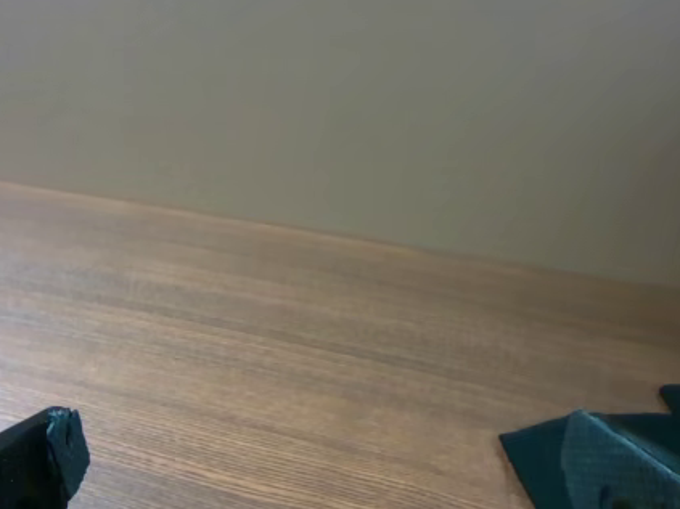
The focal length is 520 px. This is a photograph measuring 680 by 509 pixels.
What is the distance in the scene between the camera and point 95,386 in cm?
36.5

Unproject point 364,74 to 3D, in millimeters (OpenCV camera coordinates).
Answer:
(26, -193, 556)

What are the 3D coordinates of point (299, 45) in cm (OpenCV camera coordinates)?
(-4.3, -22.4, 55.3)

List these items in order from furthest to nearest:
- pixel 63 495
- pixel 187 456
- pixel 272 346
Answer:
1. pixel 272 346
2. pixel 187 456
3. pixel 63 495

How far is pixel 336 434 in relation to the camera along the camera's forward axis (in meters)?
0.351

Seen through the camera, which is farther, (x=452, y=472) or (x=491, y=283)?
(x=491, y=283)

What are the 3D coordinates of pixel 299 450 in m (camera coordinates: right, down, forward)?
(-0.026, 0.125, 0.334)

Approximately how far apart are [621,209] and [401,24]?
0.311 meters

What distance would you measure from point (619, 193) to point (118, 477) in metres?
0.544

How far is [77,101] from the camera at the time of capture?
0.624 metres

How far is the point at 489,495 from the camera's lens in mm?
321

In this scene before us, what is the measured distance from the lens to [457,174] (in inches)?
23.13

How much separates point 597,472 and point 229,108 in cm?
57.5

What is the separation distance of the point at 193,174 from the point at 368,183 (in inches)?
8.59

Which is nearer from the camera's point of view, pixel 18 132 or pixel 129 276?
pixel 129 276

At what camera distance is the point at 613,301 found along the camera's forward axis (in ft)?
1.856

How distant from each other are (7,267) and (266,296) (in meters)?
0.254

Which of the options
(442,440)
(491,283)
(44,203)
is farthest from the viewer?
(44,203)

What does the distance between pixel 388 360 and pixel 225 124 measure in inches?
13.54

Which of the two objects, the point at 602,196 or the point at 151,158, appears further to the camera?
the point at 151,158

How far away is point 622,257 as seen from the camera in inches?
23.58

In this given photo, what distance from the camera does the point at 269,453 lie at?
33.0 centimetres

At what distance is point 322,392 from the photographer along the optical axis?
1.268ft
